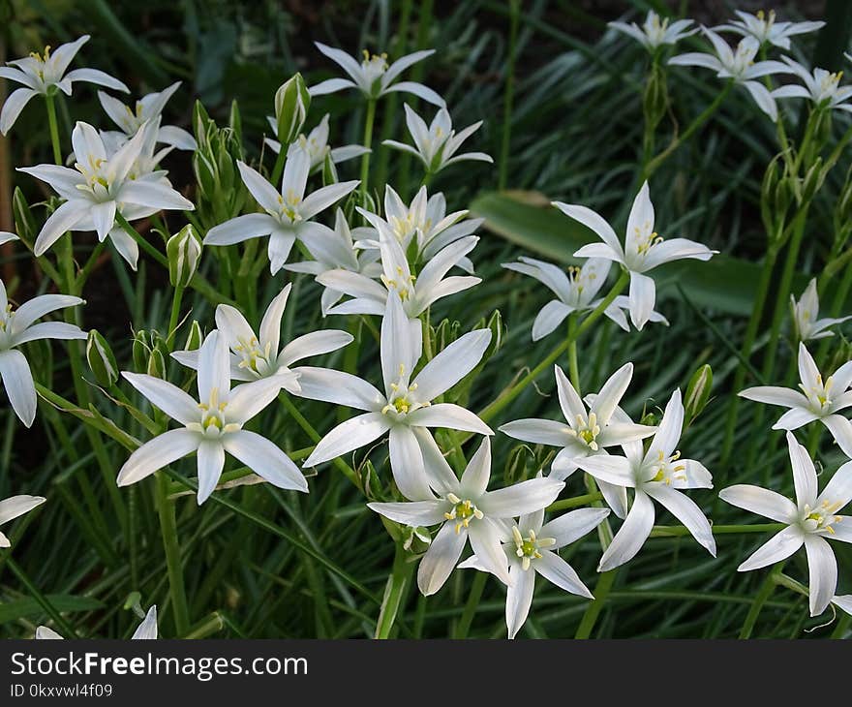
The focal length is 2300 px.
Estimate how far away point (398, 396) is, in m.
0.488
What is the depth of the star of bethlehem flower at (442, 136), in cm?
58.3
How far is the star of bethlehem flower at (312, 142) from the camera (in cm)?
57.6
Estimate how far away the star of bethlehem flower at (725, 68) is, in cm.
62.4
